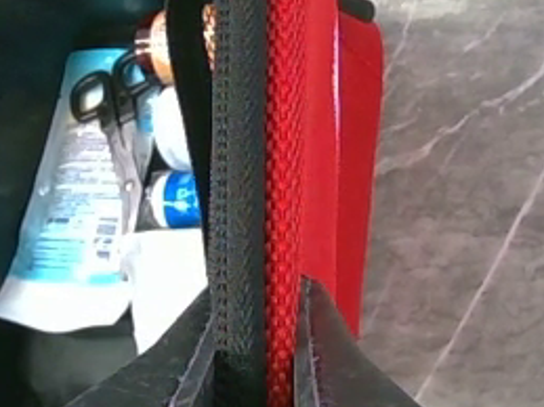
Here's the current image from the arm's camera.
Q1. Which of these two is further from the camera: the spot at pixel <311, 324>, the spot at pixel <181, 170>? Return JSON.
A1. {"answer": "spot at pixel <181, 170>"}

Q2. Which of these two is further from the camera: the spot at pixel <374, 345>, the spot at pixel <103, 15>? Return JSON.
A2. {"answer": "spot at pixel <103, 15>"}

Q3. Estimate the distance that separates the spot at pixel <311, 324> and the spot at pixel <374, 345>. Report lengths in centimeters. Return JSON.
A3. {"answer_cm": 29.4}

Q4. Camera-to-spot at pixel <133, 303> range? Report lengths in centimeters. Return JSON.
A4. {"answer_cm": 43.2}

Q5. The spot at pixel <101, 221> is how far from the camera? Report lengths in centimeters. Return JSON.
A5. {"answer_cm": 46.1}

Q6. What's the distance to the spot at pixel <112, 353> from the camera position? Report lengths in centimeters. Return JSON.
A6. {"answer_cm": 45.7}

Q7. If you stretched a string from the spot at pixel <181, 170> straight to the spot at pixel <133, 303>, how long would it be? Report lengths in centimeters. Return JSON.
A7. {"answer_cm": 7.4}

